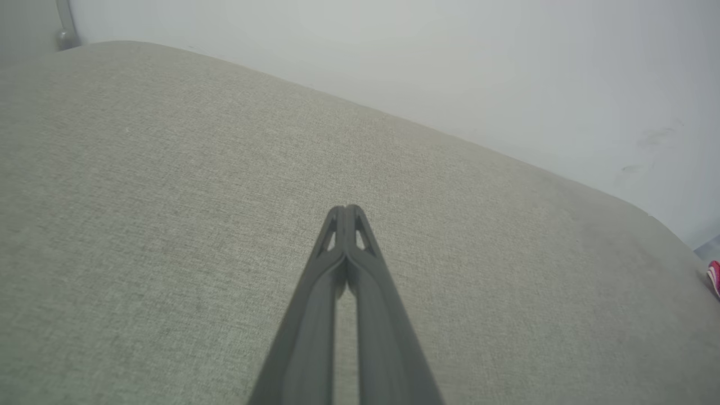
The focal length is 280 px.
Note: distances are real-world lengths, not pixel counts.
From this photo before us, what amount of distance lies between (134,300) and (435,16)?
24.51 inches

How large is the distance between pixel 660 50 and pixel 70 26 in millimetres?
1293

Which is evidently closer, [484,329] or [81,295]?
[81,295]

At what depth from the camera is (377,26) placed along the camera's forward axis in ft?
1.81

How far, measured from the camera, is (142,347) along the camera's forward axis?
13.9 centimetres

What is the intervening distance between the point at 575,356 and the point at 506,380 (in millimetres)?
79

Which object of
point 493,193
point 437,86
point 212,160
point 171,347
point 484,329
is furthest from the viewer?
point 437,86

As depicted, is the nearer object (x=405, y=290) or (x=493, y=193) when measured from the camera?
(x=405, y=290)

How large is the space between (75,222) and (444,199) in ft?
1.01

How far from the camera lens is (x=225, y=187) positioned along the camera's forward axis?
0.739 feet

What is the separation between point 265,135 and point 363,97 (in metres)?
0.40

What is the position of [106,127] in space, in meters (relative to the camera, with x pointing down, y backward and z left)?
(-0.057, -0.235, 0.224)

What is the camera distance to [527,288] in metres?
0.25

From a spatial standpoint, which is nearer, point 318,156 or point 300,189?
point 300,189

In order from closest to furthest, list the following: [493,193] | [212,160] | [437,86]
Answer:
[212,160], [493,193], [437,86]

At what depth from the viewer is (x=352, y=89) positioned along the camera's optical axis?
2.091 ft

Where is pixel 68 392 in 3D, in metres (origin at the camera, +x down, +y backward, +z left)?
(0.095, -0.118, 0.138)

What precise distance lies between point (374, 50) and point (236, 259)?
0.54 meters

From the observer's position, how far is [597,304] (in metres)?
0.26

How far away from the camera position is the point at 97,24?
1.953ft

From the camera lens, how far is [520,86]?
0.60 metres

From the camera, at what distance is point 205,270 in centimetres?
17.4

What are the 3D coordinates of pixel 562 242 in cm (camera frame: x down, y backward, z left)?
(5.9, -31.8, -23.8)
